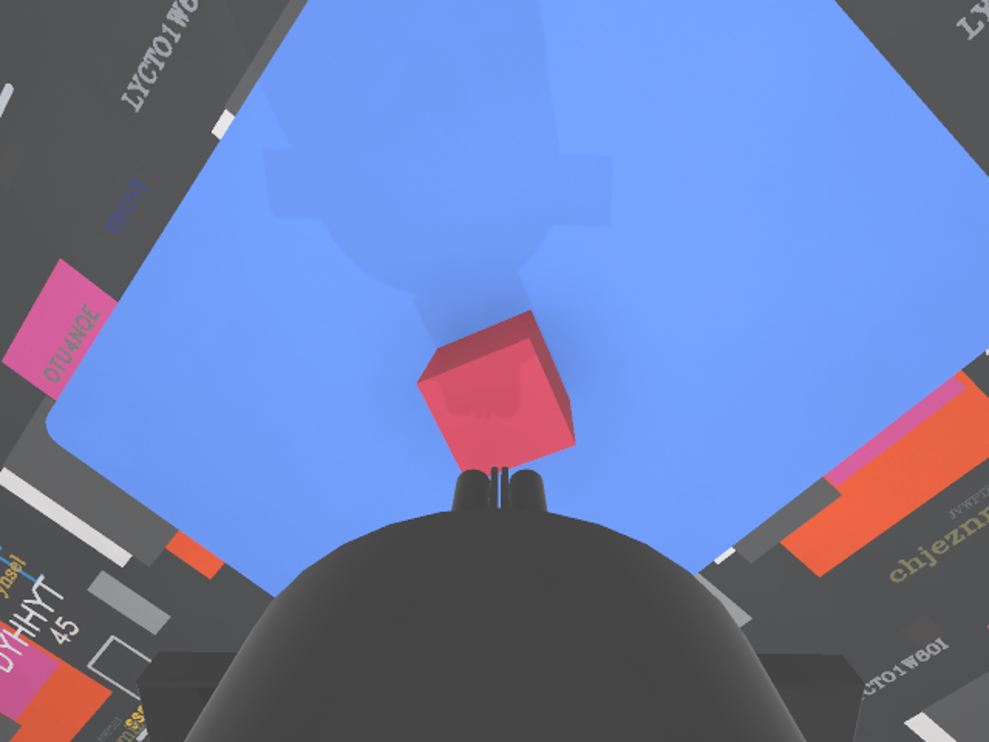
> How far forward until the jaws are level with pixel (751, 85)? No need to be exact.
6 cm
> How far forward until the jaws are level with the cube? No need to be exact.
3 cm
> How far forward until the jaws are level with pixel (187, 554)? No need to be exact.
8 cm
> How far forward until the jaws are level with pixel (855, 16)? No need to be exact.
5 cm
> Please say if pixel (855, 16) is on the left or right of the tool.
Right
